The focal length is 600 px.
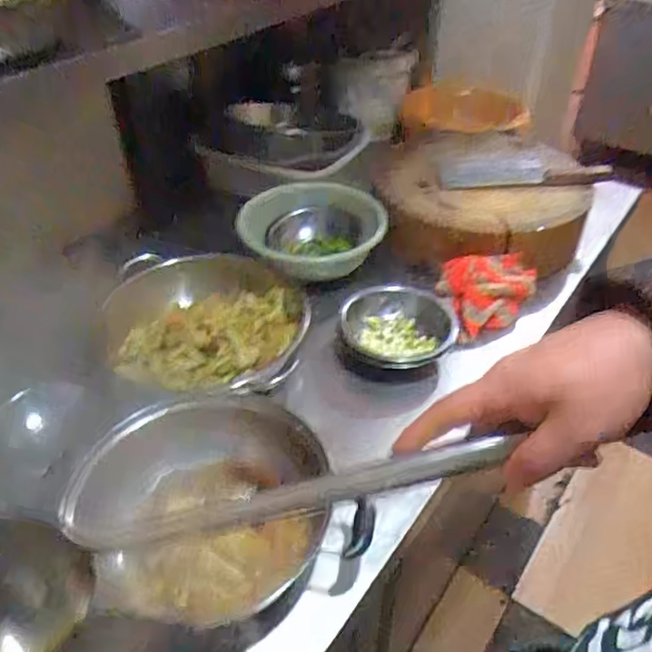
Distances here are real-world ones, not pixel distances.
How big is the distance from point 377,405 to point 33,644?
508mm

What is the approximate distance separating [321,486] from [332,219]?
0.84 m

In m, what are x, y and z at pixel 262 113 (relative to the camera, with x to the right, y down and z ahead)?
(-0.136, -0.459, 1.297)

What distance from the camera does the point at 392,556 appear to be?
24.24 inches

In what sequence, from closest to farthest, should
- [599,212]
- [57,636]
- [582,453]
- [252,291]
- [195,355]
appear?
[582,453] < [57,636] < [195,355] < [252,291] < [599,212]

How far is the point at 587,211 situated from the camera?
1096mm

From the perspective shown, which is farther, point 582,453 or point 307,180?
point 307,180

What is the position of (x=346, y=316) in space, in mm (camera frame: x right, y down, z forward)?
(32, -15, 928)

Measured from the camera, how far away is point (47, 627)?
403mm

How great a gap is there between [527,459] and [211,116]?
906mm

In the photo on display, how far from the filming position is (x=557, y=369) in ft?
1.14

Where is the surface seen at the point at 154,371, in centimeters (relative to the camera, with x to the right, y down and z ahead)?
(-22.8, 6.1, 80.0)

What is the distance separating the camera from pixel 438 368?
0.86 meters

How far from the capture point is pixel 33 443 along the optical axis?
30.21 inches

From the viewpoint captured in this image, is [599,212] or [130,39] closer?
[130,39]

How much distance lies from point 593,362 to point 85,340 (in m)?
0.70

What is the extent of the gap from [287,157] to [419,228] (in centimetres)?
30.6

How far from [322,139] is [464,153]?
0.34 m

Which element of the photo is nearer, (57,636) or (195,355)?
(57,636)

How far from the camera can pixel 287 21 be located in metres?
1.11

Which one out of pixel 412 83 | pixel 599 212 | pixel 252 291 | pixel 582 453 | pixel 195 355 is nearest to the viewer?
pixel 582 453

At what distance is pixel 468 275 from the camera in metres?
0.99

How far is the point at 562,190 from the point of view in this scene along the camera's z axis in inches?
43.80
